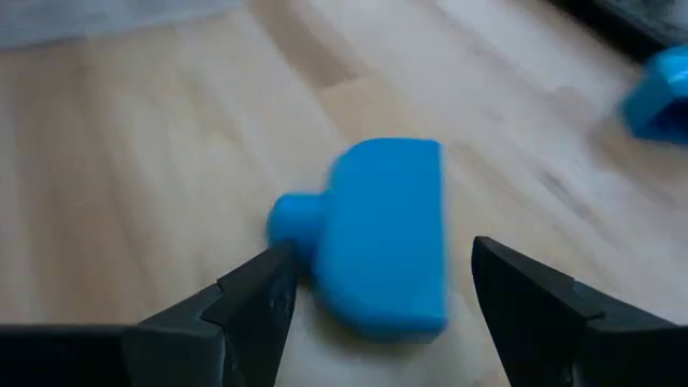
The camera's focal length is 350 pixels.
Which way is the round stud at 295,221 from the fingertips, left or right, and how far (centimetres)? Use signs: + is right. -2.8
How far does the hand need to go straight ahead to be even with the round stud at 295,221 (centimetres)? 0.7
